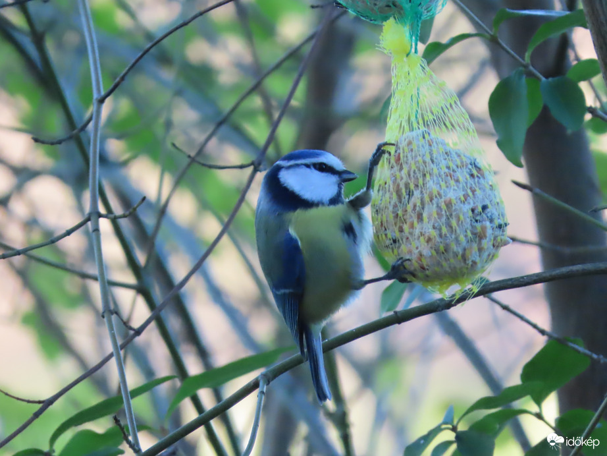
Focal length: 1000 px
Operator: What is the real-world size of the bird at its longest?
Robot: 11.6 centimeters
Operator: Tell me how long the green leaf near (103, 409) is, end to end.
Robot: 5.6 centimeters
